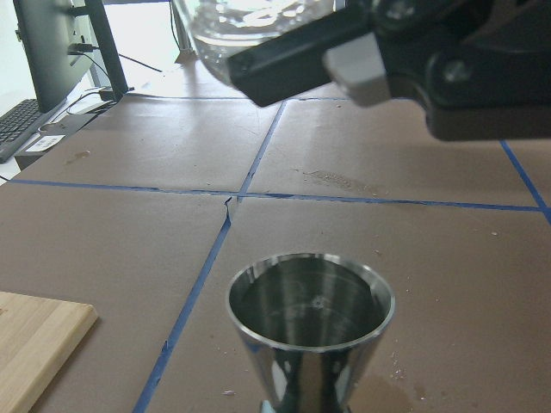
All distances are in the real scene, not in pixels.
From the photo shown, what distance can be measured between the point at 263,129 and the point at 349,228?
344 millimetres

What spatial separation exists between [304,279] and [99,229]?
44.1 cm

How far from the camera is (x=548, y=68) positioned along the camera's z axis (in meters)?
0.082

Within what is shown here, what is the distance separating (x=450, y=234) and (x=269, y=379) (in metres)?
0.399

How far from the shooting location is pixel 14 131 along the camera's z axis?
1.072 meters

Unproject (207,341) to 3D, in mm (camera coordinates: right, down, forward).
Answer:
(-63, 123, 373)

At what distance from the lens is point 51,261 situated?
0.483m

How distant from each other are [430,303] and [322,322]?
26.1 centimetres

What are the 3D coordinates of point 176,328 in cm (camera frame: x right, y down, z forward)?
(-9.7, 11.6, 38.8)

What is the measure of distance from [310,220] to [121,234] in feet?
0.806

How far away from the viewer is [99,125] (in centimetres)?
84.1

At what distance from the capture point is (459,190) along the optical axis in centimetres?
55.3

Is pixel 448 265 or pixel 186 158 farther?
pixel 186 158

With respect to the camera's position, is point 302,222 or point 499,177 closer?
point 302,222

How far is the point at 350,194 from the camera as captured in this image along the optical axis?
56.3cm

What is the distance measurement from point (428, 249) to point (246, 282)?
0.355 metres

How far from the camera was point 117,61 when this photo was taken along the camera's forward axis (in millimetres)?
1027

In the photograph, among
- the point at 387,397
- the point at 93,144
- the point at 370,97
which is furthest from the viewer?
the point at 93,144

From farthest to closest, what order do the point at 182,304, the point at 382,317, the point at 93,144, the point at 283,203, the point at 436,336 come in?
the point at 93,144
the point at 283,203
the point at 182,304
the point at 436,336
the point at 382,317

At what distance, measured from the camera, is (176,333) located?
38.3cm

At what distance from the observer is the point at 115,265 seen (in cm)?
47.0

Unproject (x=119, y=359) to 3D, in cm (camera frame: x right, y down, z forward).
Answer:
(-14.2, 13.7, 36.3)

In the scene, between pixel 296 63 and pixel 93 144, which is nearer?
pixel 296 63
